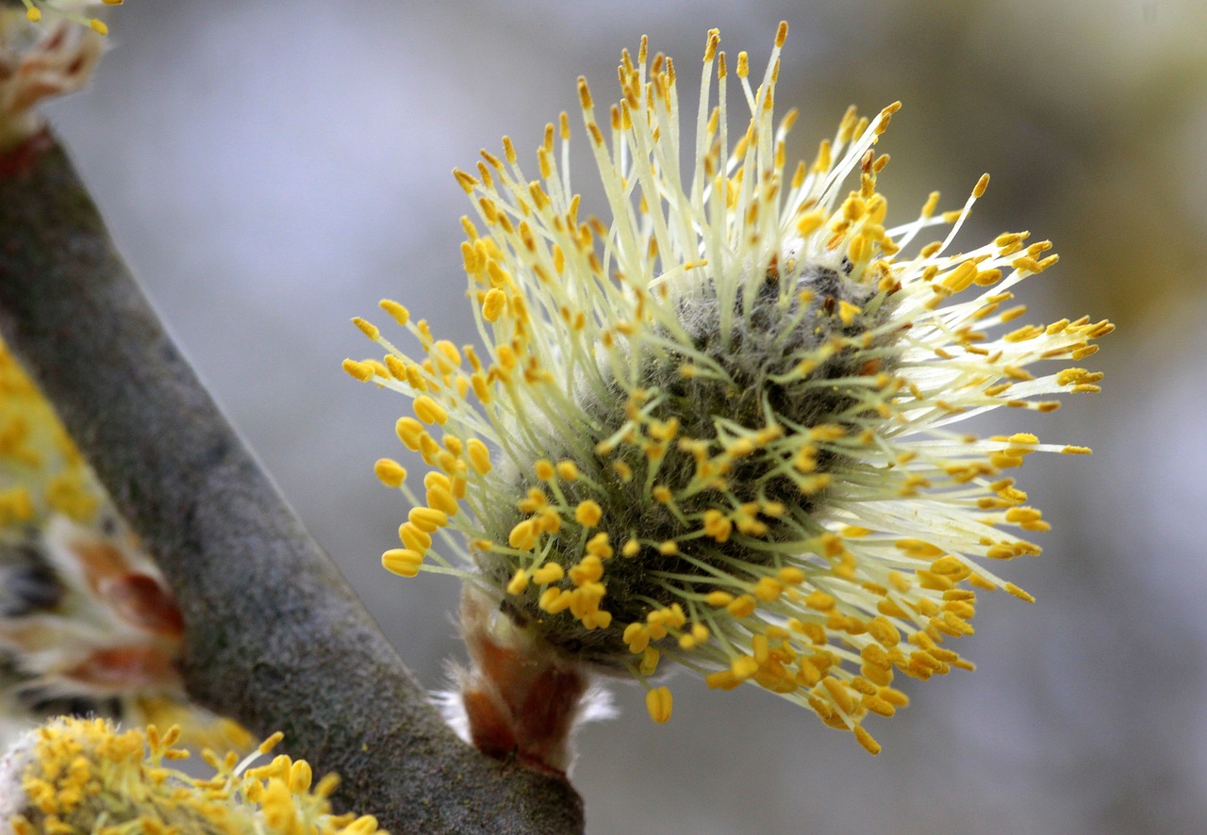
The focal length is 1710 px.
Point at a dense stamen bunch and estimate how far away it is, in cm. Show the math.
Position in the image: (725, 404)
Edges: (388, 302), (1046, 525)
Size in pixels = √((1046 − 388)² + (525 − 302)²) = 695 px
Real size ≈ 2.2 cm
Depth = focal length × real size / size in pixels = 1710 × 2.2 / 695 = 5.4 cm
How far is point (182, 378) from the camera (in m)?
0.062
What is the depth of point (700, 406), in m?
0.053
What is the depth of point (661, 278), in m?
0.055
